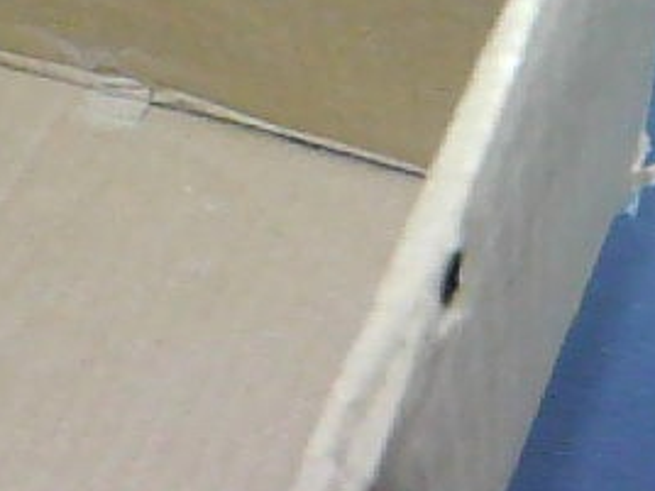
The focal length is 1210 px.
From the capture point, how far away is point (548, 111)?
13.8cm

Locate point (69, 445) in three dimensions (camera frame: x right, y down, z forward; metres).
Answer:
(-0.070, 0.054, 0.324)

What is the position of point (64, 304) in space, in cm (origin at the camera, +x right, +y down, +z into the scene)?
(-7.4, 1.7, 33.9)

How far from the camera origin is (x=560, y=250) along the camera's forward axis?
21.0 centimetres

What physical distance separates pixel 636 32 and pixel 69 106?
0.20 meters

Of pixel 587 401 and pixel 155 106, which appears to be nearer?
pixel 155 106

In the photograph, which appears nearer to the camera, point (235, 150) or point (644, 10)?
point (644, 10)

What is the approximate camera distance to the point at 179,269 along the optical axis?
1.125 feet

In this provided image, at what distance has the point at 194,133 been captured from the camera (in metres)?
0.36

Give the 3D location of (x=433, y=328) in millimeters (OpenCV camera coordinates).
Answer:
(10, 8, 110)

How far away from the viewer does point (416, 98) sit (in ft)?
1.04

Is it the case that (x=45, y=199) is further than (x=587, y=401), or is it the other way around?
(x=587, y=401)

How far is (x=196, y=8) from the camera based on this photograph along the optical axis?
0.32 m

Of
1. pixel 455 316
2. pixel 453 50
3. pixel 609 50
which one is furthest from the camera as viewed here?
pixel 453 50

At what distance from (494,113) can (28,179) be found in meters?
0.26

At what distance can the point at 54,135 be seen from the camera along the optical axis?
359 mm

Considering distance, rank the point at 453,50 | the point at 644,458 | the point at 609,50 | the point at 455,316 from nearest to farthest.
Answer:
the point at 455,316
the point at 609,50
the point at 453,50
the point at 644,458

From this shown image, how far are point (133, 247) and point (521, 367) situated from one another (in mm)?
161

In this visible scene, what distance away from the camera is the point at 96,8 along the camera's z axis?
33.6cm

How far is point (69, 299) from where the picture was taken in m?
0.34

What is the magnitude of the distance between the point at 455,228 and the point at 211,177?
0.25 meters

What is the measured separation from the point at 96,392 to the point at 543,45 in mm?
234

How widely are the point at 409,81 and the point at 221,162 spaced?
6.7 centimetres
